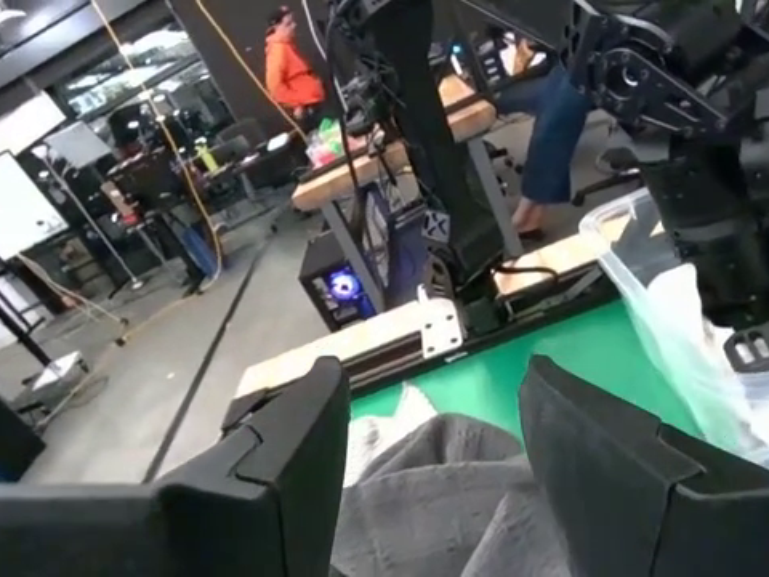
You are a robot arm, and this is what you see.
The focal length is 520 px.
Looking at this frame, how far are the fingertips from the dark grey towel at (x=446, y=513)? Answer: It measures 23.6 cm.
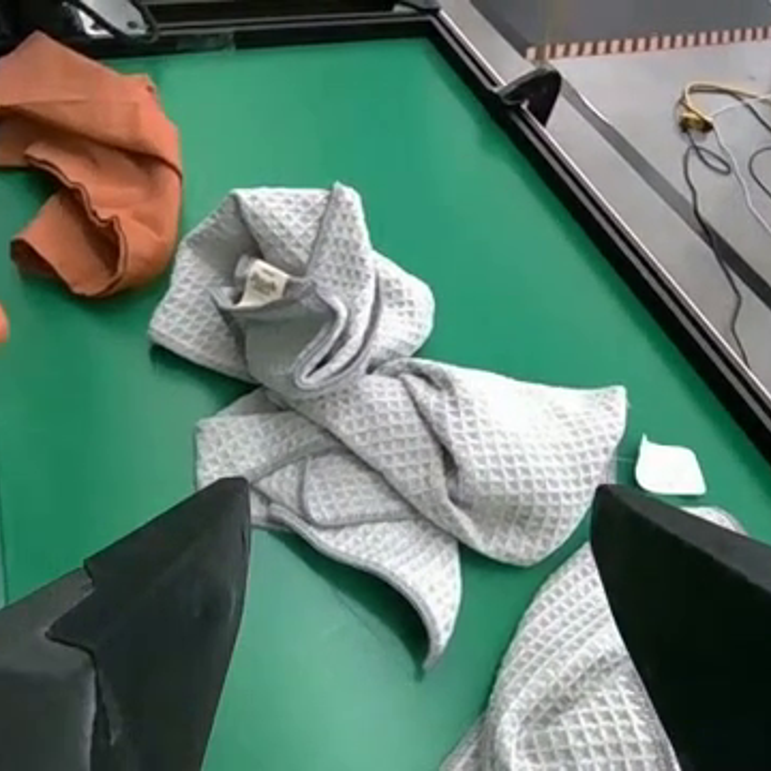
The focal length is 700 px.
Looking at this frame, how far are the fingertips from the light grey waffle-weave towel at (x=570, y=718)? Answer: It measures 24.6 cm.
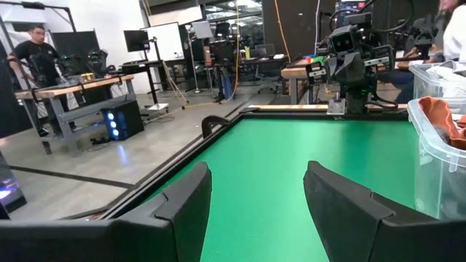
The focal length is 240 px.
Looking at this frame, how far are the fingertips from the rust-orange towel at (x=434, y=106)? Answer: It measures 27.6 cm.
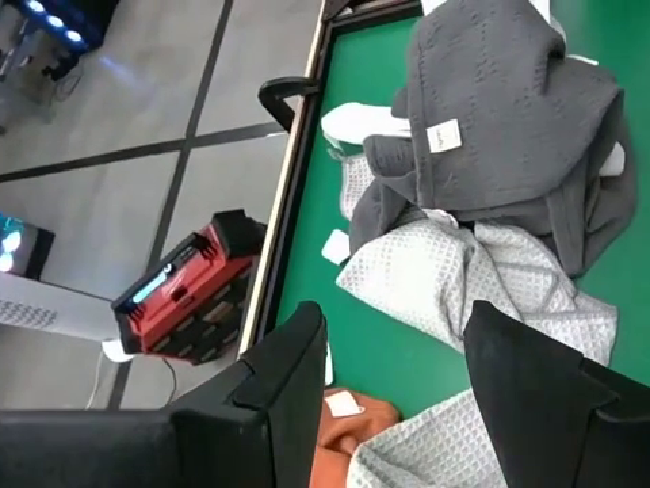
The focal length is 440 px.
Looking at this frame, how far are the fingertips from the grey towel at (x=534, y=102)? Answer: It measures 28.4 cm.
